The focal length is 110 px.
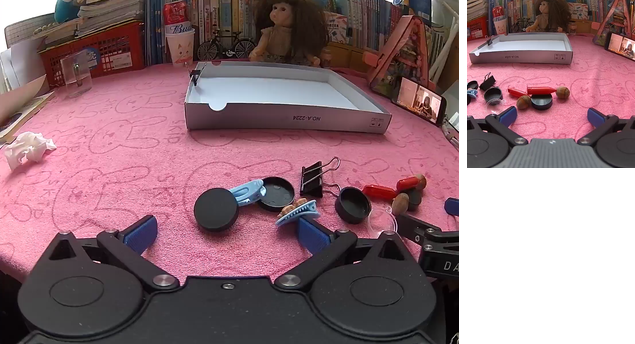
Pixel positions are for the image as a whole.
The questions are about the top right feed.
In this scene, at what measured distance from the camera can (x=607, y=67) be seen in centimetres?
27.9

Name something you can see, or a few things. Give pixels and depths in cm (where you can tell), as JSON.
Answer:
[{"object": "clear dome", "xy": [494, 105]}, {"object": "black puck", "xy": [541, 102], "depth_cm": 16.3}, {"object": "empty grey box", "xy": [521, 56], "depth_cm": 26.6}, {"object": "small binder clip", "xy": [489, 41], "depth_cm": 36.5}, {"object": "doll", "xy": [550, 12], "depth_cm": 44.1}, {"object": "phone", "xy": [625, 47], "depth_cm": 34.4}]

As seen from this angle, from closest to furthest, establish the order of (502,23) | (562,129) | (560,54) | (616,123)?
(616,123) < (562,129) < (560,54) < (502,23)

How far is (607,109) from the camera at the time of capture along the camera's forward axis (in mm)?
162

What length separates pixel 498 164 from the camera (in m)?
0.04

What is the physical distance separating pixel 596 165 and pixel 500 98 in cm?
17.1

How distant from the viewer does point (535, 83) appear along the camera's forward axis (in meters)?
0.21

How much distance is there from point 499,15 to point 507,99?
0.53 m

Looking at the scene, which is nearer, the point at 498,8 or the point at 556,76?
the point at 556,76

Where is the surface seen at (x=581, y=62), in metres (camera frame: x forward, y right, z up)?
(0.291, 0.083, 0.057)

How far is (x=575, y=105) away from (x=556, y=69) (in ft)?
0.36

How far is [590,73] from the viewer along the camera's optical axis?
0.25 m

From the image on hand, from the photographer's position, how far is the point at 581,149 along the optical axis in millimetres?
48

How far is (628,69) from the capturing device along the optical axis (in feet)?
0.89

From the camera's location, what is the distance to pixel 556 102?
17.7cm

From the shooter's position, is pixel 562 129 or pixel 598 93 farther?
pixel 598 93

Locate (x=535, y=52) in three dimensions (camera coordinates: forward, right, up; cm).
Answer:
(25.8, -3.8, 7.6)
